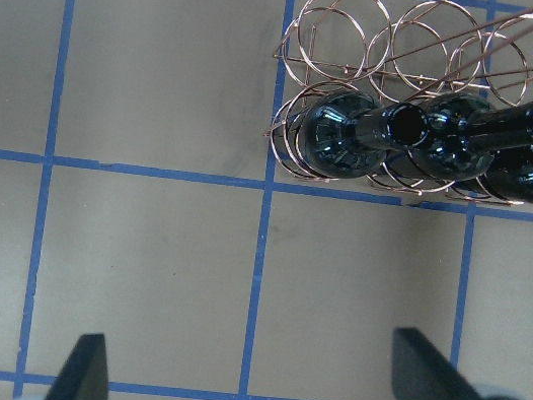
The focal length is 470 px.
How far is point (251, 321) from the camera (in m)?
0.52
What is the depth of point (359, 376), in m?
0.53
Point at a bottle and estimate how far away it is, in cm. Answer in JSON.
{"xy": [347, 132], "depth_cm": 34.6}
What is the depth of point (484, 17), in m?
0.54
